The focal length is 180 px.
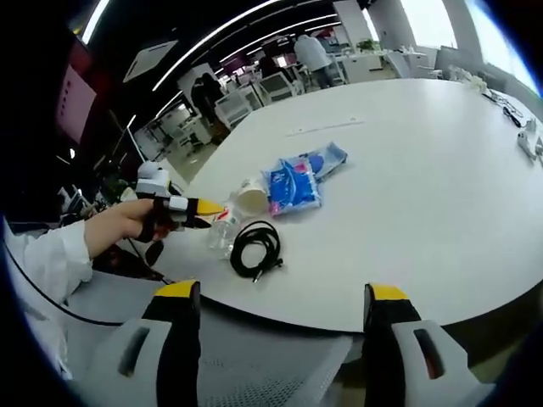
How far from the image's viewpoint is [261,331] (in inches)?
9.06

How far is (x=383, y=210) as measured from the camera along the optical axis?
10.94 inches

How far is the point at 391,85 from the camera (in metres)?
0.648

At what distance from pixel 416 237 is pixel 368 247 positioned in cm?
8.3

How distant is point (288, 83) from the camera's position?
2143 mm

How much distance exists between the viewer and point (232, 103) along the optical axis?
258.6 cm

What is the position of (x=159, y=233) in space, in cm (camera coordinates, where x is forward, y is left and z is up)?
(30.4, 24.5, -5.5)

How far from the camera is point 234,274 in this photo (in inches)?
12.80

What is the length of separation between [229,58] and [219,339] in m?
3.949

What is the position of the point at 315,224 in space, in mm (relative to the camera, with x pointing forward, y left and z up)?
(325, -65, -33)

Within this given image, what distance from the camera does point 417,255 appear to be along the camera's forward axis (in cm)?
20.1

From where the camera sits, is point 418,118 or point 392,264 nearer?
point 392,264

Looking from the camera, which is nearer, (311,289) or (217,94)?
(311,289)

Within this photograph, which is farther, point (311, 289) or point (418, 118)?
point (418, 118)

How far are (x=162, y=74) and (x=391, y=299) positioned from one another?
5823 millimetres

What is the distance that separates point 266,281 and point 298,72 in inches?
133.91

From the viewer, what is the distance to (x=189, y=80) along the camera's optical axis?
4051 millimetres
